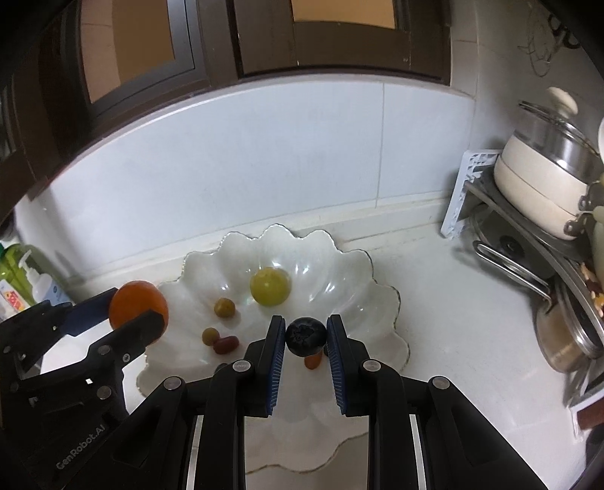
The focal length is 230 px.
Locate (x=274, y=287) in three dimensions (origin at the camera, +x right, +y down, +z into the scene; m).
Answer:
(-0.037, 0.033, 0.273)

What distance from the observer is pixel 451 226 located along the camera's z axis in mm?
329

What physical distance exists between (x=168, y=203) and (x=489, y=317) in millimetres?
476

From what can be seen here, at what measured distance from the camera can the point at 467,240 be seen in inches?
13.96

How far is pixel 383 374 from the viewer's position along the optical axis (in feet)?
0.237

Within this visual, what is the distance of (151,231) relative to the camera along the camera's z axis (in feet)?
0.964

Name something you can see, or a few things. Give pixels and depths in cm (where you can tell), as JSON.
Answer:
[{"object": "red oblong fruit", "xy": [226, 345], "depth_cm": 24.2}, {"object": "small orange-red fruit", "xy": [313, 360]}]

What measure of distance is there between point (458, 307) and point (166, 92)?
55.3cm

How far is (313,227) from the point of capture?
342mm

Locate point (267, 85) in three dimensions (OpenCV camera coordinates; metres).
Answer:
(-0.043, -0.196, 0.207)

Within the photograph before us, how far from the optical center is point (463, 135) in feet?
0.917

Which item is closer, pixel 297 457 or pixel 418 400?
pixel 418 400

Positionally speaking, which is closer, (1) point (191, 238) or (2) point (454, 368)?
(2) point (454, 368)

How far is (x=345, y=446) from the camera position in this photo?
17.3cm

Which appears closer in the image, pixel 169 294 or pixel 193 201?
pixel 169 294

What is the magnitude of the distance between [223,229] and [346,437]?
1.018 feet

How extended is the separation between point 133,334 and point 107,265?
0.340 metres

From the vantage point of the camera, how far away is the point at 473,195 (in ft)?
0.957
